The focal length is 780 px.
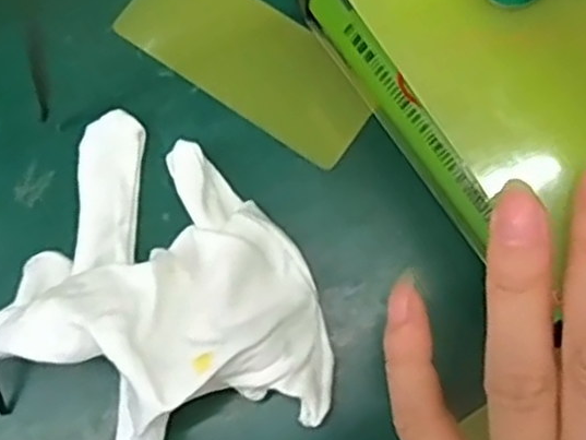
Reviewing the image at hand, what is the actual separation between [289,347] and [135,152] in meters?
0.088

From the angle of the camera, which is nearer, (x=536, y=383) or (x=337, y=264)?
(x=536, y=383)

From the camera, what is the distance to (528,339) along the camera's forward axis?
0.574 feet

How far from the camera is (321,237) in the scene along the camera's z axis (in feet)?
0.861

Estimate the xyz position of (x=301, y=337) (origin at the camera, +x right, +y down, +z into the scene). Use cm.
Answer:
(0.3, 3.5, 23.6)

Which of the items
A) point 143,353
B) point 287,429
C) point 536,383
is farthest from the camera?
point 287,429

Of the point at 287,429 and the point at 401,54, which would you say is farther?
the point at 287,429

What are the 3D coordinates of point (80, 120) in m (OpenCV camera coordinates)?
(-0.076, -0.036, 0.275)

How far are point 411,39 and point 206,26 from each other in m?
0.107

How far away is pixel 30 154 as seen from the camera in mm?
274

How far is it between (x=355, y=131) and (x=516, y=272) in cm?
10.2

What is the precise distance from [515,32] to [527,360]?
0.082 m

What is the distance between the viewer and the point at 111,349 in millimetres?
213

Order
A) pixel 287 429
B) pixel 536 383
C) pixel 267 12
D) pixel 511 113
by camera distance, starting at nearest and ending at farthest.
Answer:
pixel 536 383 < pixel 511 113 < pixel 287 429 < pixel 267 12

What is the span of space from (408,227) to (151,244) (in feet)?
0.286

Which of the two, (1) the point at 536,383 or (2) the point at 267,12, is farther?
(2) the point at 267,12

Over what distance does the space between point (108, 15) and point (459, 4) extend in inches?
5.60

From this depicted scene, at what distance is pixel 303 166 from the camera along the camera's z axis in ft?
0.878

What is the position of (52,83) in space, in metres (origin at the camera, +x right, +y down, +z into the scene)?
(-0.087, -0.050, 0.278)

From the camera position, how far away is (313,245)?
10.31 inches

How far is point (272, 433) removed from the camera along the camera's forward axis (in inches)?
9.89

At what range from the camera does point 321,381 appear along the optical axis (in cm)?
24.0

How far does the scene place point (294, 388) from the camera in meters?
0.235
